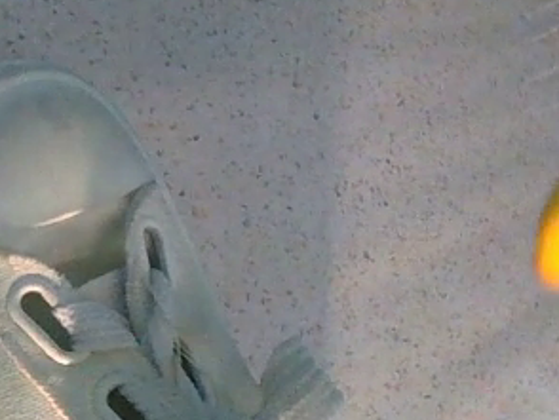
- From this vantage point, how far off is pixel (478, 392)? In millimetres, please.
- approx. 374 mm
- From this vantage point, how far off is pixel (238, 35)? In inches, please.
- approx. 13.0 in
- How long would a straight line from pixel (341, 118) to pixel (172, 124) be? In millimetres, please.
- approx. 106 mm
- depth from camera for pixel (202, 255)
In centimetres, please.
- approx. 27.6 cm
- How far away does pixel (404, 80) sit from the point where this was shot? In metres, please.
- approx. 0.415 m
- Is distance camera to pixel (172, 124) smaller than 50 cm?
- yes
